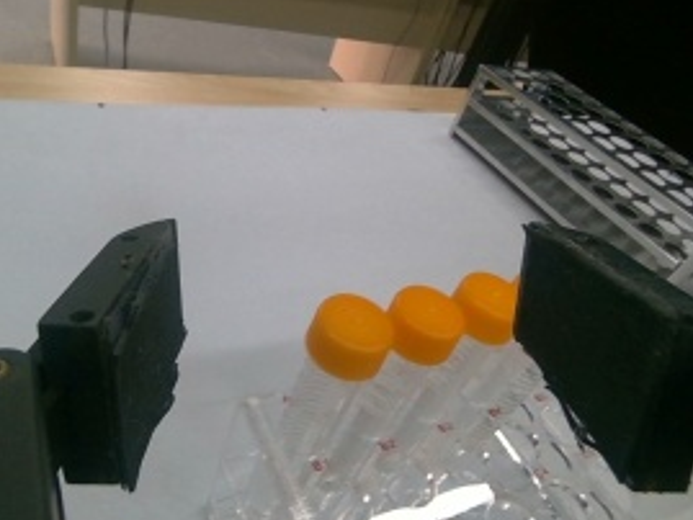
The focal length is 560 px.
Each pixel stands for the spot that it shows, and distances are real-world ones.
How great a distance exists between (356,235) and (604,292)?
302mm

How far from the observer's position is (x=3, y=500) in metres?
0.046

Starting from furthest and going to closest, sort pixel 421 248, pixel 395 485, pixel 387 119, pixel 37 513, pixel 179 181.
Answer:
pixel 387 119 > pixel 421 248 > pixel 179 181 > pixel 395 485 > pixel 37 513

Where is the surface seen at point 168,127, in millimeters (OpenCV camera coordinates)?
(-136, -101, 415)

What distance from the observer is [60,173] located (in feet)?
1.100

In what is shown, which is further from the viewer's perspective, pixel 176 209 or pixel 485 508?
pixel 176 209

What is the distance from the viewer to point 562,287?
96 millimetres

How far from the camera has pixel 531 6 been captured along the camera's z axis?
1.568 meters

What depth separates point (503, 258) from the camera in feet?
1.384

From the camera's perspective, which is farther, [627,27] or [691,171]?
[627,27]

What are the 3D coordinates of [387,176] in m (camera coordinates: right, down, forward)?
(0.032, -0.069, 0.462)

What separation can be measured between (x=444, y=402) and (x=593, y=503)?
59mm

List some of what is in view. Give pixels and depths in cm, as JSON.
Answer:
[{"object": "orange-capped tubes", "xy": [349, 335], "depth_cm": 13.9}]

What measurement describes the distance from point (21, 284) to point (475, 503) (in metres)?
0.227

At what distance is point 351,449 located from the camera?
0.583 ft

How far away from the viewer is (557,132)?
47.2 cm

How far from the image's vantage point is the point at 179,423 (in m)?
0.238
